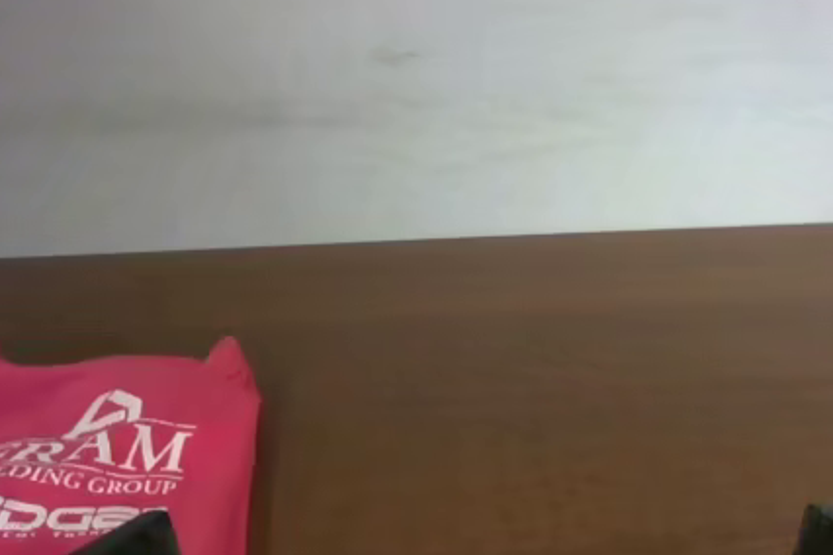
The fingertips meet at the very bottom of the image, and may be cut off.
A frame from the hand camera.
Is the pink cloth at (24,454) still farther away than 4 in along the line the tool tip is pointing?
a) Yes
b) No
a) Yes
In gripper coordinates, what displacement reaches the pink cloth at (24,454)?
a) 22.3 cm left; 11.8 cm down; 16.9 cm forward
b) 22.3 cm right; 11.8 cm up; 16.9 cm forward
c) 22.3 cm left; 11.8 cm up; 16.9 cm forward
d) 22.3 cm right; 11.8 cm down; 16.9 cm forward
a) 22.3 cm left; 11.8 cm down; 16.9 cm forward
